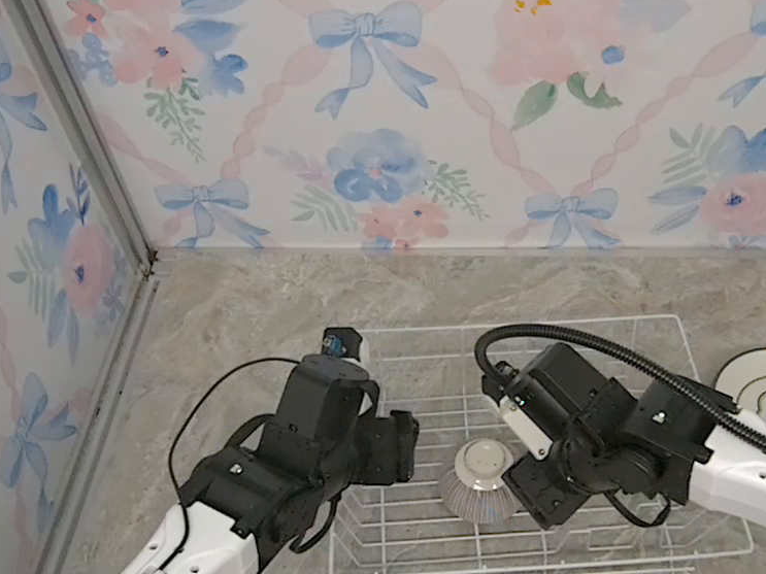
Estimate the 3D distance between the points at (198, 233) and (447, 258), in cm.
40.7
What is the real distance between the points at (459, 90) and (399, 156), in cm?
13.9
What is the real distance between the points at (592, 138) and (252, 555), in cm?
78.9
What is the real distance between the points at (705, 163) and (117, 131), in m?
0.85
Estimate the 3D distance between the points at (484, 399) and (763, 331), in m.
0.43
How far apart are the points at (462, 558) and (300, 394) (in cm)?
40.7
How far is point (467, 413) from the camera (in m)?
1.02
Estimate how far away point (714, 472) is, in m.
0.51
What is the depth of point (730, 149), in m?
1.12
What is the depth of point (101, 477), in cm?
99.0
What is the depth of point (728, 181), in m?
1.16
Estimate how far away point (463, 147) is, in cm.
111.9
